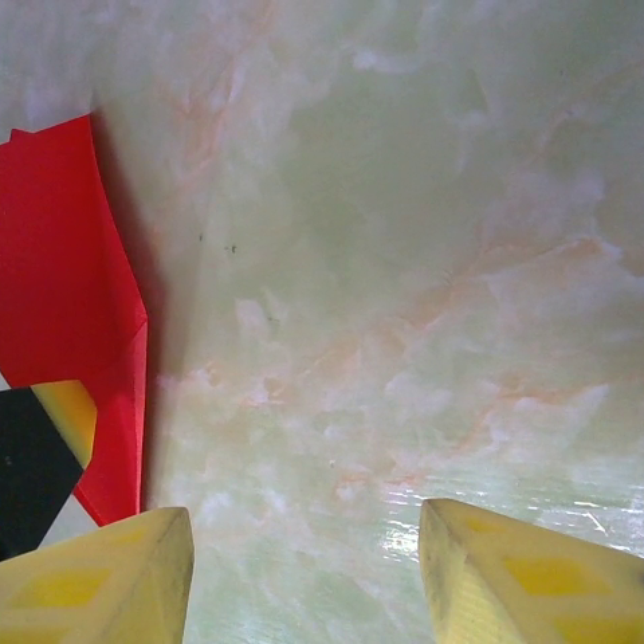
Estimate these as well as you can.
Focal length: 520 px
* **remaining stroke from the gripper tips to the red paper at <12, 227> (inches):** 5.5
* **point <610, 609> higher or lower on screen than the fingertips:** lower
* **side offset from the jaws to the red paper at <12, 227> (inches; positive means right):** -4.6
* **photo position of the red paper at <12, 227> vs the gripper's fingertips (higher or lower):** higher
